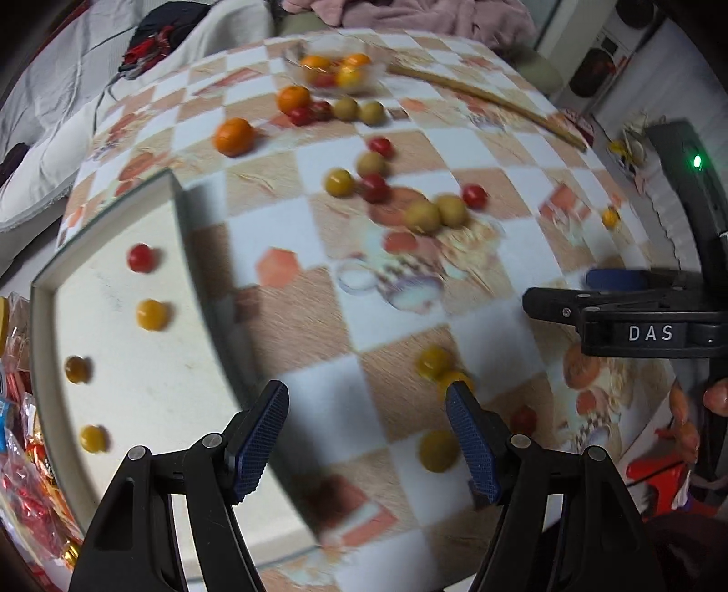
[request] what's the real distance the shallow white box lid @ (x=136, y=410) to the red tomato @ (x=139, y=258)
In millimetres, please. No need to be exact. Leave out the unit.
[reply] 112
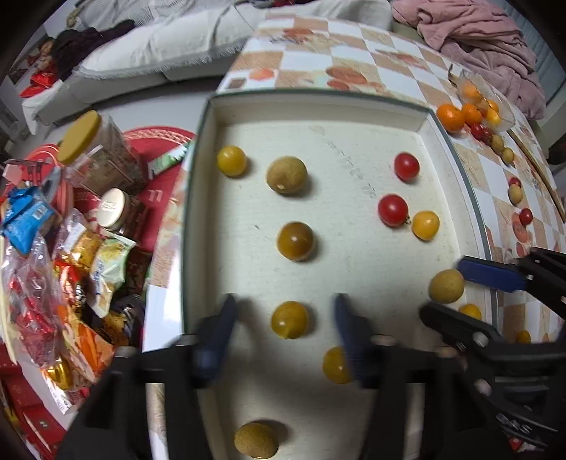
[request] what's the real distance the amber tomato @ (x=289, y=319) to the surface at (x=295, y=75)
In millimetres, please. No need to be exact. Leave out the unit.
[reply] 252
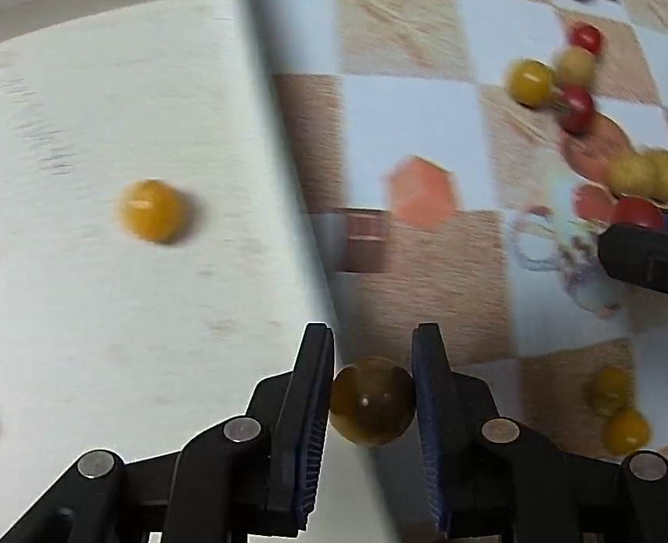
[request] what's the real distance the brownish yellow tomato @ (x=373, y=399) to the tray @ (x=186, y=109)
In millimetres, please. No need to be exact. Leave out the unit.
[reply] 139
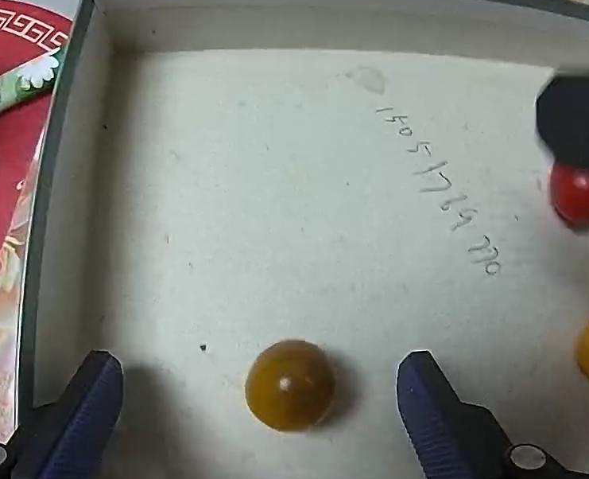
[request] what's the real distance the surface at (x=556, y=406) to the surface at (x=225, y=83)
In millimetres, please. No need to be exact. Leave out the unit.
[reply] 149
